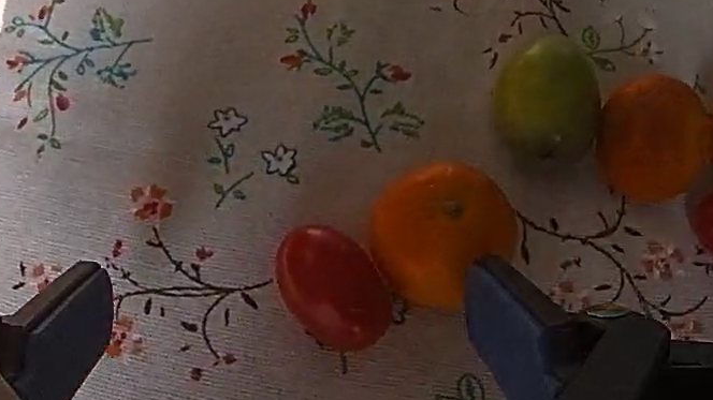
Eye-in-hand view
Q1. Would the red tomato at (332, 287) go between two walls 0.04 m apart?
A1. Yes.

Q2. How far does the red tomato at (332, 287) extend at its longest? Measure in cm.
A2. I'd put the red tomato at (332, 287) at 3.1 cm.

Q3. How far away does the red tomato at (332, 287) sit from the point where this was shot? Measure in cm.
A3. 16.7 cm or so.

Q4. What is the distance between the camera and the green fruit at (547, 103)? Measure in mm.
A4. I'd estimate 186 mm.

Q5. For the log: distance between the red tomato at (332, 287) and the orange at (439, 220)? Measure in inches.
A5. Straight line: 1.1 in.

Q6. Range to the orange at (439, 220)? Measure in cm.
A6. It's roughly 16.6 cm from the lens.

